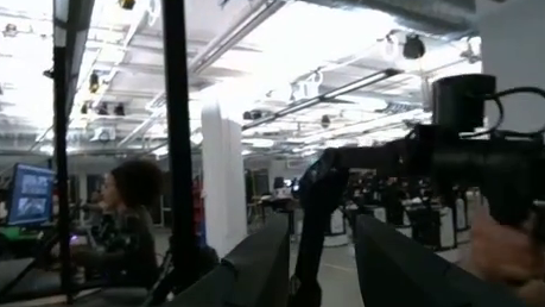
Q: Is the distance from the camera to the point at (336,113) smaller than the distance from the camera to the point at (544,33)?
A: No.
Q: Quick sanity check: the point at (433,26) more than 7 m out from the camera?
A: No.
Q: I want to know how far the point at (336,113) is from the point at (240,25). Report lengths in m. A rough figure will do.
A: 2.1 m.
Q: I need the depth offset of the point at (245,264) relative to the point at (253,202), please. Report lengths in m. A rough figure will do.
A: -4.8 m.
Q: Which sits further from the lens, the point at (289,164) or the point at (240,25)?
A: The point at (289,164).
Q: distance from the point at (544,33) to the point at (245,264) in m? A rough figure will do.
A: 3.5 m.
